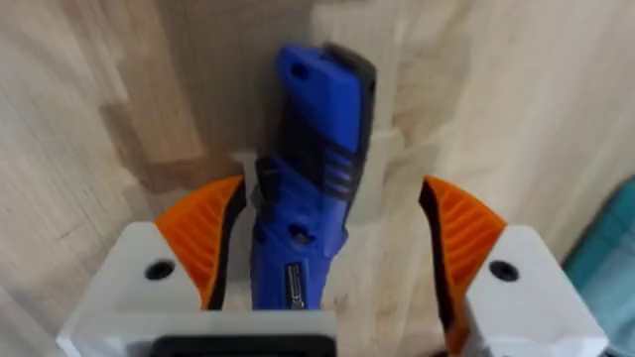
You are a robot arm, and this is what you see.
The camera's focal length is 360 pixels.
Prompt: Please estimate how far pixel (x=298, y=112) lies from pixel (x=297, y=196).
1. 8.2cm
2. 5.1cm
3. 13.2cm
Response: 2

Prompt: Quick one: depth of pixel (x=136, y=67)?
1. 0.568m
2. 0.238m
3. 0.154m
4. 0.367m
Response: 3

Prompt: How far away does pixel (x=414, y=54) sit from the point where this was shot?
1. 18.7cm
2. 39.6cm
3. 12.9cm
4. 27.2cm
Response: 1

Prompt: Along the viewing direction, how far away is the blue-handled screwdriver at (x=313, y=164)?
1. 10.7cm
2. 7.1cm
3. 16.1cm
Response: 3

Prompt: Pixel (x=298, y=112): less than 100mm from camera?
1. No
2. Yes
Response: 1

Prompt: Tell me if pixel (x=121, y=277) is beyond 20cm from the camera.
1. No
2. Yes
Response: 1

